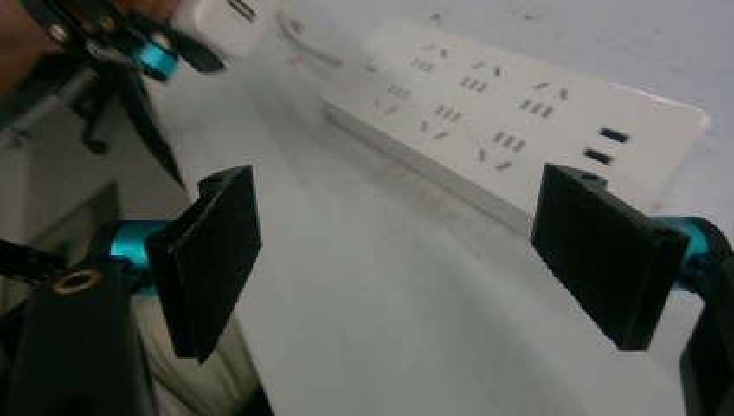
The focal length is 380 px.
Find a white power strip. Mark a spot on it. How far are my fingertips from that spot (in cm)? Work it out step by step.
Where the fingertips would meet: at (396, 229), depth ≈ 11.2 cm
White power strip: at (478, 113), depth ≈ 21.7 cm
Ahead = object depth - fingertip depth = 21.7 - 11.2 = 10.5 cm
Right of the fingertips ≈ 5.6 cm
Down from the fingertips ≈ -6.1 cm
Total distance = √(ahead² + right² + down²) = √(10.5² + 5.6² + (-6.1)²) = 13.4 cm
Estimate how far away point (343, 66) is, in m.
0.282
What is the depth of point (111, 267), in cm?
7.0
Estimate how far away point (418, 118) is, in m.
0.232
